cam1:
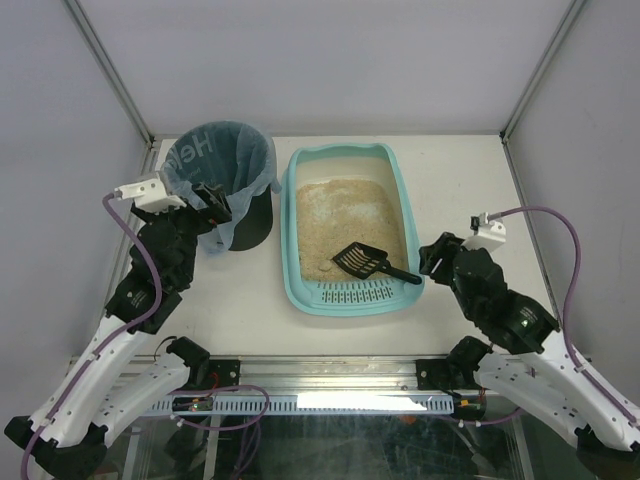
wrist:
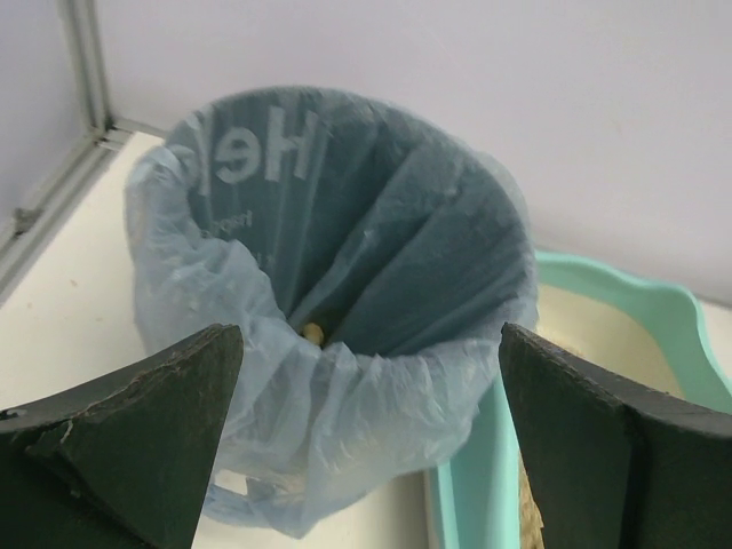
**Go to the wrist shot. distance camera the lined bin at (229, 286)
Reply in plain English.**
The z-distance from the camera to the lined bin at (229, 286) is 8.0 inches.

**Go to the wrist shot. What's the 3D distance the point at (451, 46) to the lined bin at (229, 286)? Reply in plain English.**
The distance separating the point at (451, 46) and the lined bin at (229, 286) is roughly 19.0 inches.

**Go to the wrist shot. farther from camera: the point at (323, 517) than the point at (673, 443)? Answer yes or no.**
yes

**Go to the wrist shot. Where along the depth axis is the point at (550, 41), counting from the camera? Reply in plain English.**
The point at (550, 41) appears at a camera distance of 21.0 inches.

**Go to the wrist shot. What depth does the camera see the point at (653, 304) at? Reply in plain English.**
Looking through the camera, the point at (653, 304) is about 20.6 inches away.

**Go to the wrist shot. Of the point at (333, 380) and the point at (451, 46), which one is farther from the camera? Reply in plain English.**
As for the point at (451, 46) and the point at (333, 380), the farther away is the point at (451, 46).

